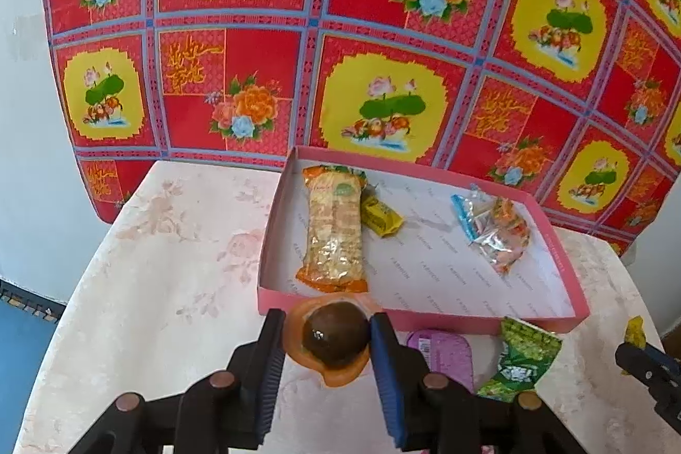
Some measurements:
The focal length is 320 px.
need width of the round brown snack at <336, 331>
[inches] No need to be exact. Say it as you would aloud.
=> One inch.
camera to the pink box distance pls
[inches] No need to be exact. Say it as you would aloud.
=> Ten inches.
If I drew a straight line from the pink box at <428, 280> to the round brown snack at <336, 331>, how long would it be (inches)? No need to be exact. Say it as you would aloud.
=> Six inches.
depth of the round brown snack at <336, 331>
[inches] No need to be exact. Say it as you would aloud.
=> Four inches.
